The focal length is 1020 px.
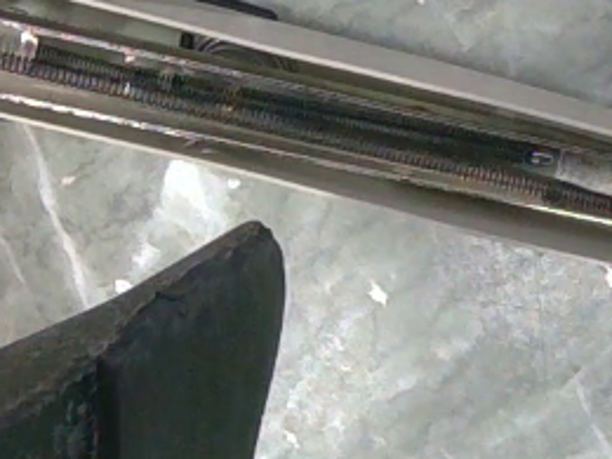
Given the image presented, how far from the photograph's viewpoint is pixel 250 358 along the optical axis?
0.14 metres

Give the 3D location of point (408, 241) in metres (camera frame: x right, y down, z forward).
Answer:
(0.021, 0.002, 0.203)

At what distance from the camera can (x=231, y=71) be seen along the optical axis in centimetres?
17.4

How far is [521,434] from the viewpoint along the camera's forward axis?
0.22 m

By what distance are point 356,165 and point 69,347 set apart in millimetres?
79

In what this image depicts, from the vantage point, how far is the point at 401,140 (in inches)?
6.81

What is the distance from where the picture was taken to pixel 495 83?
17.8cm

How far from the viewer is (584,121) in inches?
6.59

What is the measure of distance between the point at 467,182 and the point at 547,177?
0.01m

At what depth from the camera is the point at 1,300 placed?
0.721 feet

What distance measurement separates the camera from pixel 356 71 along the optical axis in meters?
0.17

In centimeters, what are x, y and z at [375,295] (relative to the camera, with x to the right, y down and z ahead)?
(1.5, 1.3, 20.9)

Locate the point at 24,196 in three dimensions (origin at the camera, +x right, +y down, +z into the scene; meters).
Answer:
(-0.051, -0.007, 0.210)

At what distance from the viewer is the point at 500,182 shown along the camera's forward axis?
0.17 meters
